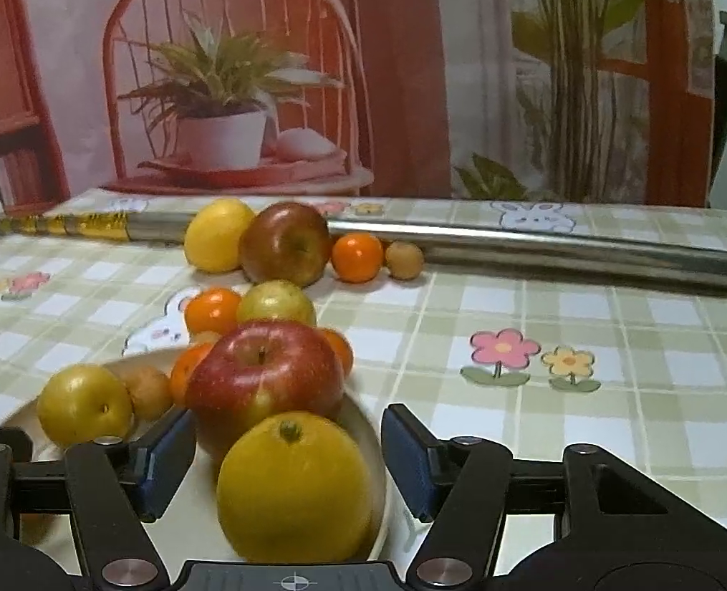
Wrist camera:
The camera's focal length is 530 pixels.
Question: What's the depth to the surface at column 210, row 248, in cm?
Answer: 39.1 cm

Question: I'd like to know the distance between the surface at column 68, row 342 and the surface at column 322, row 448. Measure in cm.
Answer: 26.5 cm

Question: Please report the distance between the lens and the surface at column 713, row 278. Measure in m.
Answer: 0.328 m

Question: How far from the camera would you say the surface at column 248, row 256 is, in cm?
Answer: 36.7 cm

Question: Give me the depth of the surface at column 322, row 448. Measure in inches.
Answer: 6.1 in

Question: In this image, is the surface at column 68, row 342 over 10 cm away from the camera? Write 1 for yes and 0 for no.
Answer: 1

